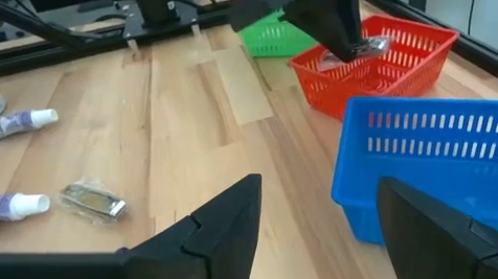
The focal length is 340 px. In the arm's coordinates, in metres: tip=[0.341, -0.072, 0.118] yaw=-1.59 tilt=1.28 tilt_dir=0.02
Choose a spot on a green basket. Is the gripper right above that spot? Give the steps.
Green basket: pixel (274, 39)
Where the gripper would land: below the image
Error right in the image ≈ -0.050 m
Error up in the image ≈ 0.366 m
Image right, in the arm's axes = (cos(yaw), sin(yaw)) = (cos(-1.59), sin(-1.59)) = (-0.019, -1.000)
Image up, in the arm's axes = (-sin(yaw), cos(yaw)) = (1.000, -0.019)
Move = error right · image right + error up · image up = -0.050 · (-0.019, -1.000) + 0.366 · (1.000, -0.019) = (0.367, 0.043) m
Target = tip + move = (0.341, -0.072) + (0.367, 0.043) = (0.708, -0.029) m
Length of the move = √(0.367² + 0.043²) = 0.370 m
Lined up (within 0.02 m)? 0.370 ≥ 0.02, so no
